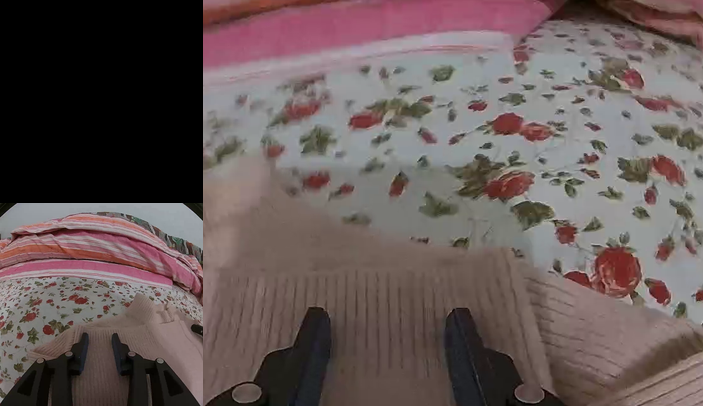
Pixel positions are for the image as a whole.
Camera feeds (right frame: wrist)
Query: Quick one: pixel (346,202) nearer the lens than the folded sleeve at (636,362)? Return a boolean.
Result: false
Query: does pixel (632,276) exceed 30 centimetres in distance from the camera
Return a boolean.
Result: false
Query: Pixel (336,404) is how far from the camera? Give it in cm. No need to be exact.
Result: 10 centimetres
